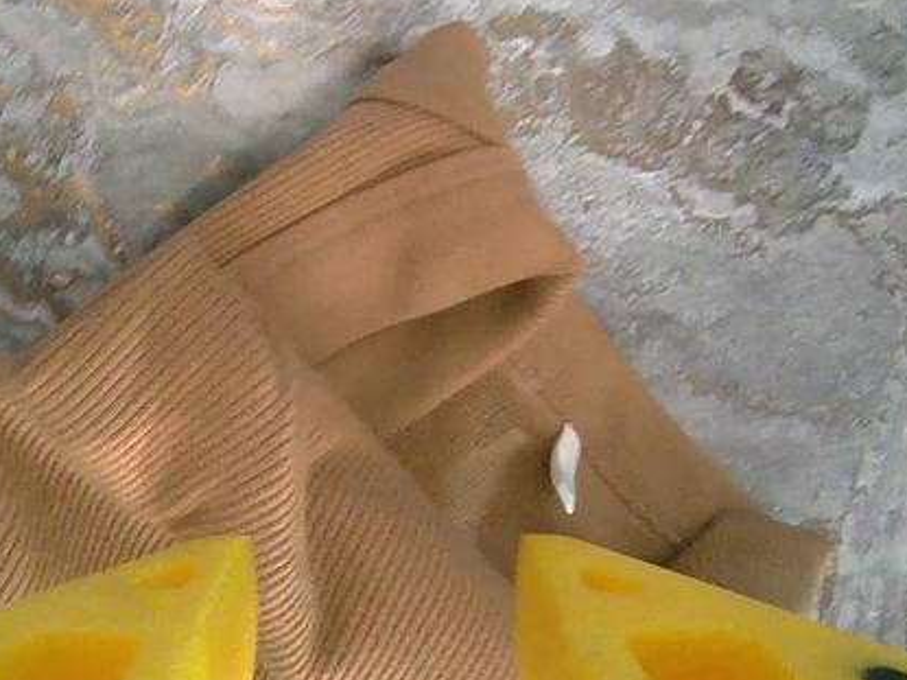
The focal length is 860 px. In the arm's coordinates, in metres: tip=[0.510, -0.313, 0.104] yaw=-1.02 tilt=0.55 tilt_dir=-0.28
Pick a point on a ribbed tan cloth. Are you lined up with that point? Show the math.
Ribbed tan cloth: at (322, 394)
Spot straight below the gripper: (299, 496)
Gap right in the image ≈ 0.010 m
Gap up in the image ≈ 0.010 m
Image right, in the arm's axes = (cos(yaw), sin(yaw)) = (cos(-1.02), sin(-1.02)) = (0.523, -0.852)
Image up, in the arm's axes = (-sin(yaw), cos(yaw)) = (0.852, 0.523)
Move = gap right × image right + gap up × image up = 0.010 × (0.523, -0.852) + 0.010 × (0.852, 0.523) = (0.014, -0.003) m
Target = tip + move = (0.510, -0.313) + (0.014, -0.003) = (0.524, -0.316) m
Length of the move = √(0.014² + (-0.003)²) = 0.014 m
Lined up (within 0.02 m)? 0.014 < 0.02, so yes
